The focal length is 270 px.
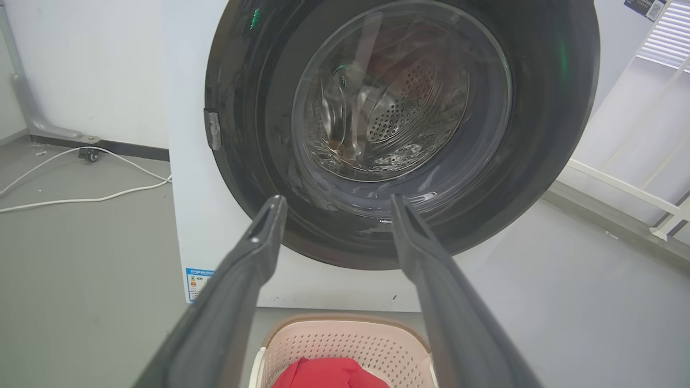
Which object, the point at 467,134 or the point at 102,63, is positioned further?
the point at 102,63

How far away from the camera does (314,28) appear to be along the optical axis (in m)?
0.30

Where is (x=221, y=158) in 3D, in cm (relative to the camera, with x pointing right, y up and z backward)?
(-16.3, 3.7, -35.0)

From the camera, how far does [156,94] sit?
0.90m

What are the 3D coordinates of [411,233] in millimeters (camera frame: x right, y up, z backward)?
(21, -15, -84)

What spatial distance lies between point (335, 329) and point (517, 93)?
50.2cm

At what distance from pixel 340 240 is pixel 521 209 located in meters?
0.31

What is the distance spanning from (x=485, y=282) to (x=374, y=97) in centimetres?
79.4

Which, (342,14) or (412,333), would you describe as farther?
(412,333)

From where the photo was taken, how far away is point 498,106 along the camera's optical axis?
1.243 feet

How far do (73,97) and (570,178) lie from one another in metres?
2.50

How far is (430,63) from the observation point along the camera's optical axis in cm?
37.7

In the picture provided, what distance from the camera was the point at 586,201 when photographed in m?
1.58

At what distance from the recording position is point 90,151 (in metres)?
0.93

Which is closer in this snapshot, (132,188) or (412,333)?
(412,333)

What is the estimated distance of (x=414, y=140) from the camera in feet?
1.53

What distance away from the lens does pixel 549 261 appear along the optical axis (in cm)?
106.5

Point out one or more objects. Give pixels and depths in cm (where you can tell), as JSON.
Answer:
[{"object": "white rack", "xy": [625, 186]}, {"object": "basket", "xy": [345, 340], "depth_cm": 52.1}]
